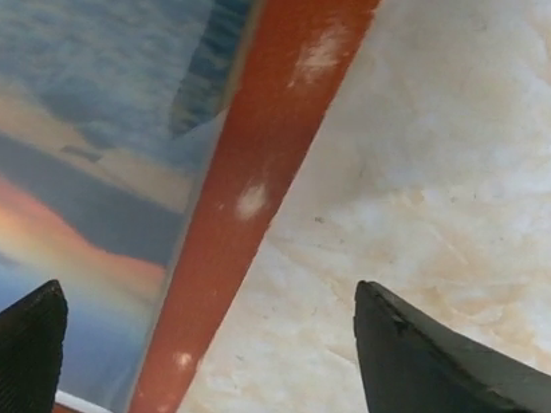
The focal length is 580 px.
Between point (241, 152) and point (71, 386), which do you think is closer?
point (241, 152)

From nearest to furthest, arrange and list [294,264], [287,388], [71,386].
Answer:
[294,264] < [287,388] < [71,386]

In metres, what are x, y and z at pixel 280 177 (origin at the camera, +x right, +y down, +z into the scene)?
(0.001, -0.008, 0.157)

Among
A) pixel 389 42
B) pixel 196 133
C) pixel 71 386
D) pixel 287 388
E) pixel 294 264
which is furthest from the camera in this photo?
pixel 71 386

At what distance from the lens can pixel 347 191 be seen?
0.540 feet

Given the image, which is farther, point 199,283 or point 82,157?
point 199,283

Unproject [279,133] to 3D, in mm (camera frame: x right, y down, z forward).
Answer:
(1, -18, 145)

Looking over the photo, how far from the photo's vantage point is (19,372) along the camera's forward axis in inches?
4.13

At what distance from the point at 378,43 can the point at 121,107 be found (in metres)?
0.070

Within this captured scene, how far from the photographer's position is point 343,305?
0.199 m

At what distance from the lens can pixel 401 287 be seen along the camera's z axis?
0.611 feet

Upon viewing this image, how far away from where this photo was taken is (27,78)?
158 millimetres

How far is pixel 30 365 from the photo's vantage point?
0.111m

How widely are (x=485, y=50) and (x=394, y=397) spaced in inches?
2.97

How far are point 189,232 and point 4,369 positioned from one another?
9.0cm

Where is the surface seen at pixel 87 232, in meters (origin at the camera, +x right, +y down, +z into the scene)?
(-0.066, 0.009, 0.199)

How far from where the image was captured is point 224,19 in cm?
12.9

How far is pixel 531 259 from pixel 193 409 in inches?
7.27

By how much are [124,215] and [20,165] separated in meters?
0.038

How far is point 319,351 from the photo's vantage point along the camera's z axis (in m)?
0.222

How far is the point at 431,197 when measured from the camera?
160mm

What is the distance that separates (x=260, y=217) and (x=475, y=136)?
0.061 metres

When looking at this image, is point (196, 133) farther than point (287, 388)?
No
